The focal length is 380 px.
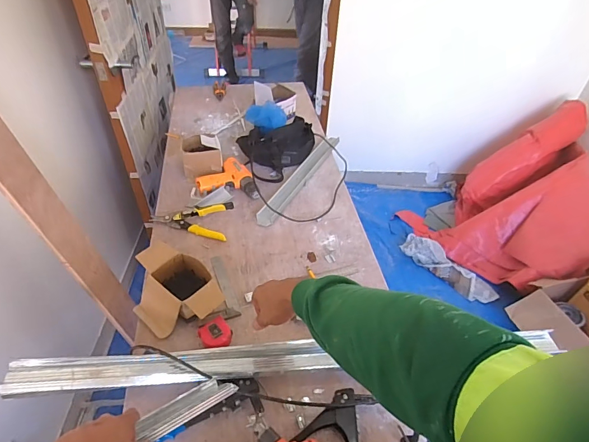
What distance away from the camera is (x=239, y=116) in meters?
1.483

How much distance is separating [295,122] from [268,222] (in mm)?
375

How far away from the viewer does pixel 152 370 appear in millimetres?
717

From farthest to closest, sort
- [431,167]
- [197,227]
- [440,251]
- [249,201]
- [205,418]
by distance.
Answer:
[431,167]
[440,251]
[249,201]
[197,227]
[205,418]

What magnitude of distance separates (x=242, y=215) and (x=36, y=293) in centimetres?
65.4

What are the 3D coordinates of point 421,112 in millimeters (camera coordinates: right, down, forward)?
(731, -622, 2259)

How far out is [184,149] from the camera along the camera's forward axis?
1186 millimetres

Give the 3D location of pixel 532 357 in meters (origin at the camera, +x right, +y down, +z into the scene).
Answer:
(0.162, 0.093, 0.262)

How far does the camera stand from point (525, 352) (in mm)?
268

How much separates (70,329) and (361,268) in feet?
3.308

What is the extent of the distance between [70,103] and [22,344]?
76.1 cm

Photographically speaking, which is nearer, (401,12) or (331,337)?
(331,337)

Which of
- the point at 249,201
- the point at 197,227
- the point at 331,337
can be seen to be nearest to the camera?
the point at 331,337

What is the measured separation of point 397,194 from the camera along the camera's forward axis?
2.212 metres

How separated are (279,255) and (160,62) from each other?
1124 mm

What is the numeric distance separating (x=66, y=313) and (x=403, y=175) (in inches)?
73.79

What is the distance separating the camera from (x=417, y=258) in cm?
184.7

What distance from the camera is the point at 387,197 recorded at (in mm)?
2199

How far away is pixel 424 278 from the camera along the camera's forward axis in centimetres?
181.0

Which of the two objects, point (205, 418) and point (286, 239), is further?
point (286, 239)

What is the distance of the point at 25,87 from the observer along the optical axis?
3.417 ft

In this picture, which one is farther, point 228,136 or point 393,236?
point 393,236

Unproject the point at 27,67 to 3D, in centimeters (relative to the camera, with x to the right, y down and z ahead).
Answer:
(-74.5, -42.6, 103.3)
